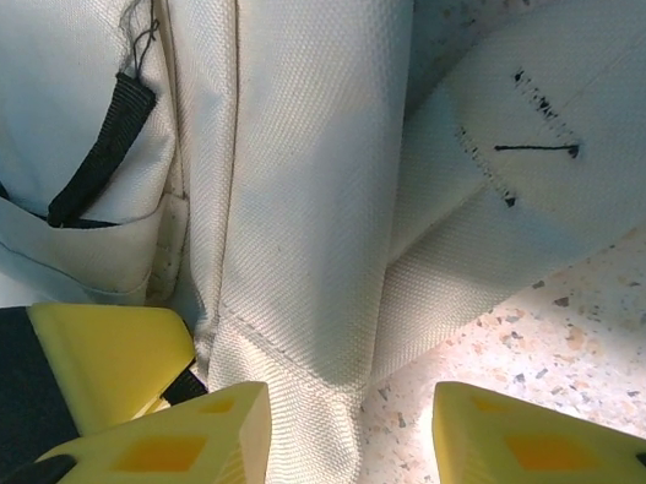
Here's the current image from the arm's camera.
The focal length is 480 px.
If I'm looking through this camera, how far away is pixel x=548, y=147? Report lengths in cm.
approx. 8.9 cm
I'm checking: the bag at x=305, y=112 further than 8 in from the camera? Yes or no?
no
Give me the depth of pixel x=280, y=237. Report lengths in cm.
approx. 10.4 cm
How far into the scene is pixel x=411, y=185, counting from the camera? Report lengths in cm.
approx. 10.4 cm
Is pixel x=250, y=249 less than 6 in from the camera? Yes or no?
yes
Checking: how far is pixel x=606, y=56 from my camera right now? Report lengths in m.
approx. 0.081 m
